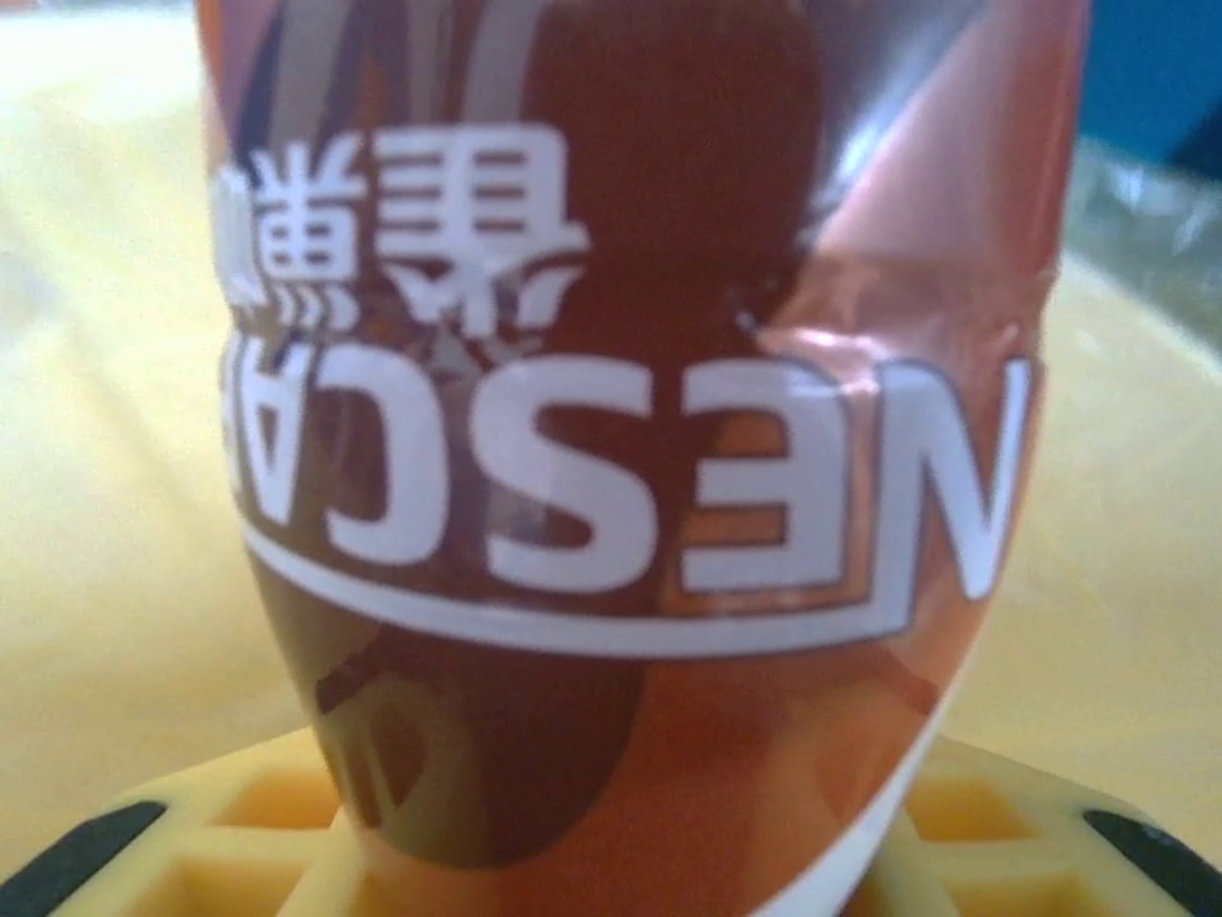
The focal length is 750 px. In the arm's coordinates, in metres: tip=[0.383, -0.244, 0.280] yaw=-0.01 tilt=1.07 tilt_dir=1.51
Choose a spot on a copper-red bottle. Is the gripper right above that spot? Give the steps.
Copper-red bottle: at (631, 383)
Going straight down, the gripper lands at: (618, 726)
Error right in the image: about -0.005 m
Error up in the image: about 0.005 m
Image right, in the arm's axes = (cos(yaw), sin(yaw)) = (cos(-0.01), sin(-0.01)) = (1.000, -0.010)
Image up, in the arm's axes = (-sin(yaw), cos(yaw)) = (0.010, 1.000)
Move = error right * image right + error up * image up = -0.005 * (1.000, -0.010) + 0.005 * (0.010, 1.000) = (-0.005, 0.005) m
New position = tip + move = (0.383, -0.244) + (-0.005, 0.005) = (0.378, -0.239) m
Length of the move = sqrt((-0.005)^2 + 0.005^2) = 0.007 m
Lined up (within 0.02 m)? 0.007 < 0.02, so yes
